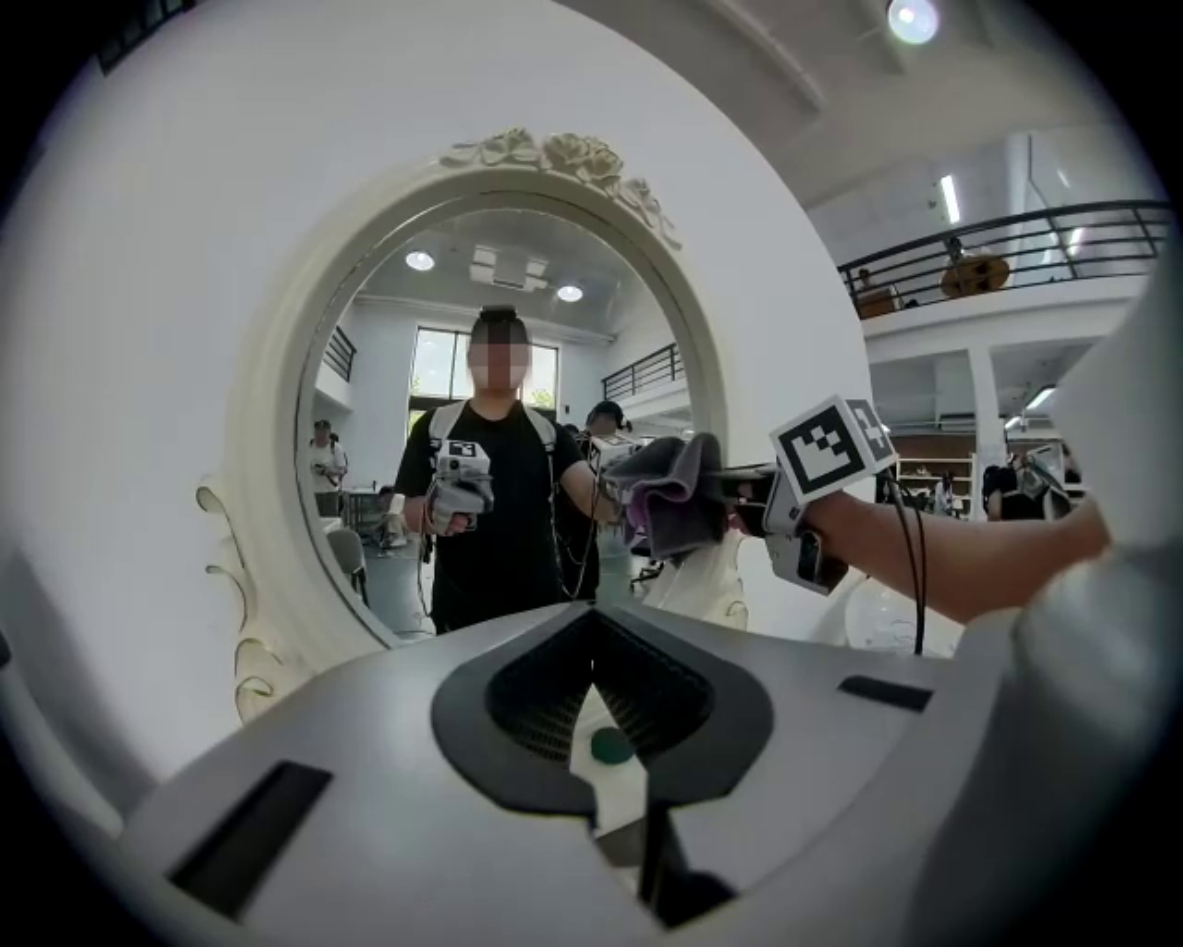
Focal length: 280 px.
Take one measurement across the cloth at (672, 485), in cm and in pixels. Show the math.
Real size ~ 14.5 cm
Opposite edges: (658, 439), (693, 550)
Size in the image = sqrt((693 - 658)**2 + (550 - 439)**2) = 116 px
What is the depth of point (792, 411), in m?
0.436
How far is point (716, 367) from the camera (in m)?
0.340
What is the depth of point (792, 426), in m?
0.191
